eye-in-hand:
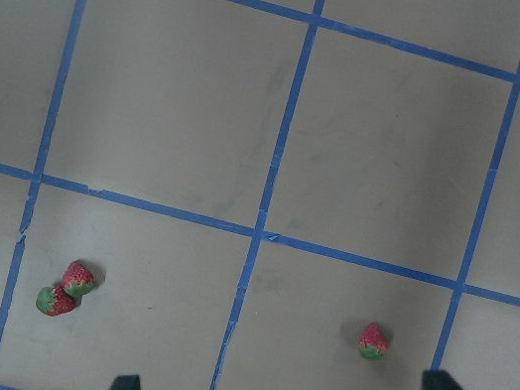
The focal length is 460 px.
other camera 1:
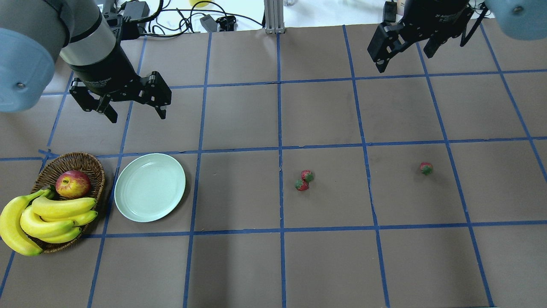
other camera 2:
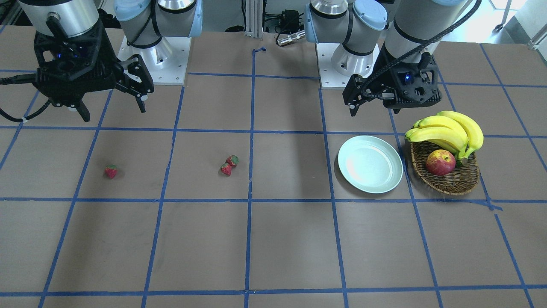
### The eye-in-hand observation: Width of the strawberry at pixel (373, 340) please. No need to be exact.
3 cm.

